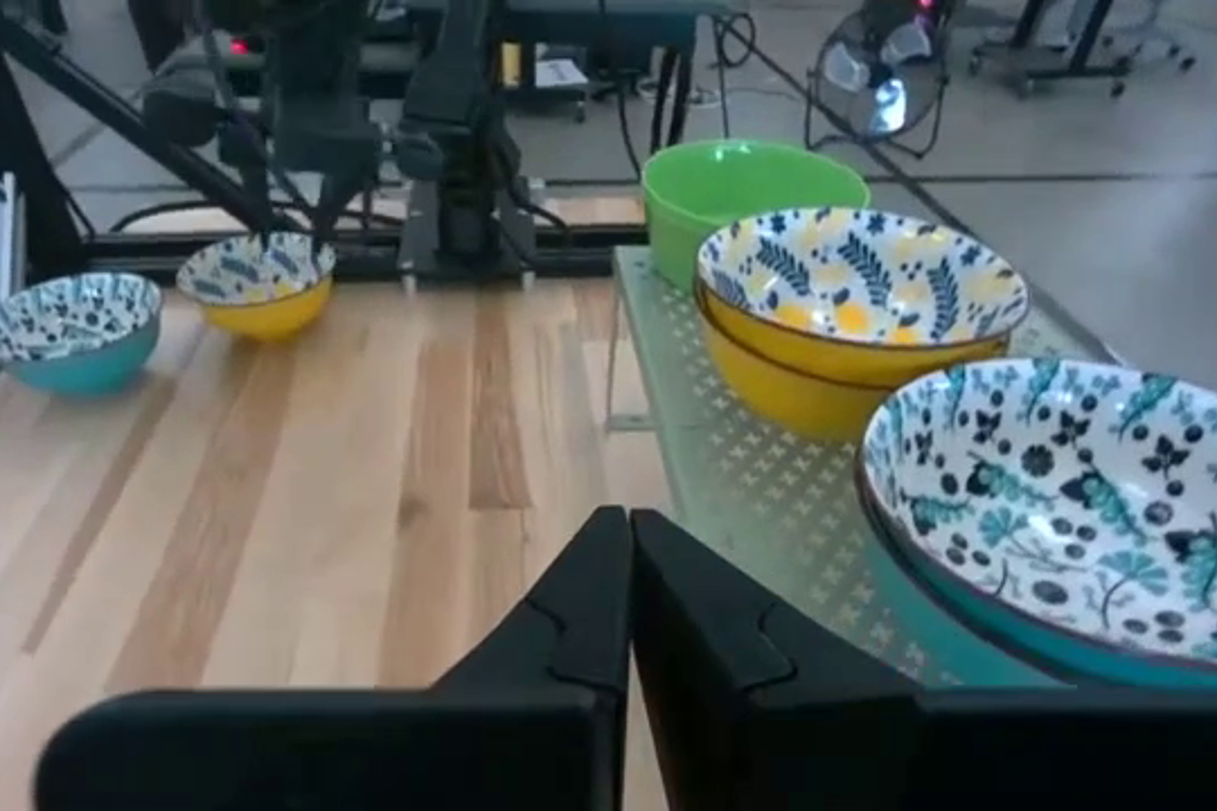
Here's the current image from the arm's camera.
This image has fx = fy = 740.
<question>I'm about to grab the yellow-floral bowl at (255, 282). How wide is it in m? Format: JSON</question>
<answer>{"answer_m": 0.120}</answer>
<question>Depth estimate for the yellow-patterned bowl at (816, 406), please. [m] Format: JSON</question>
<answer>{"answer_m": 0.268}</answer>
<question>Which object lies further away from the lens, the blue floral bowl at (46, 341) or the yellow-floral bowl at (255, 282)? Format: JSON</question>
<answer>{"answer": "yellow-floral bowl"}</answer>
